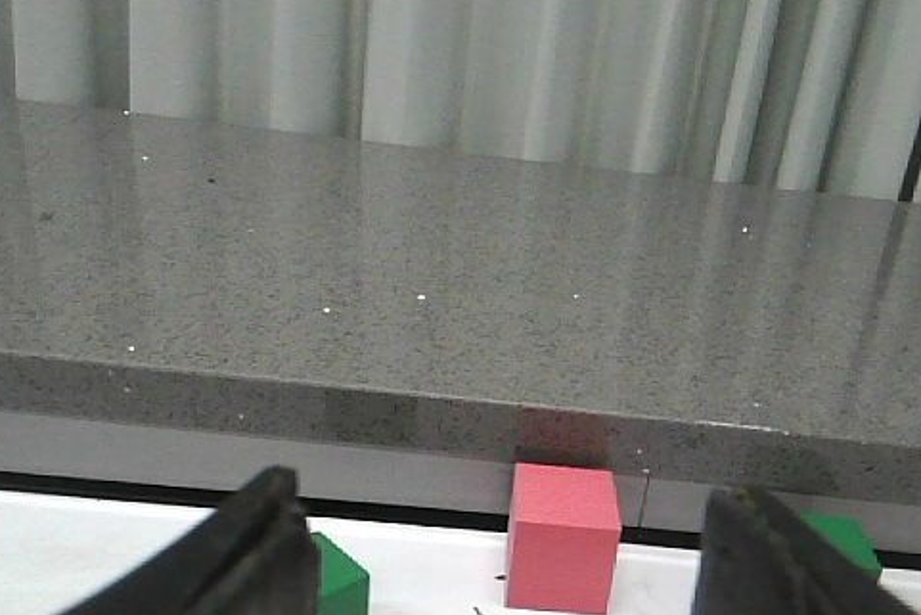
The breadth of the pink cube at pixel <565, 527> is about 6 centimeters.
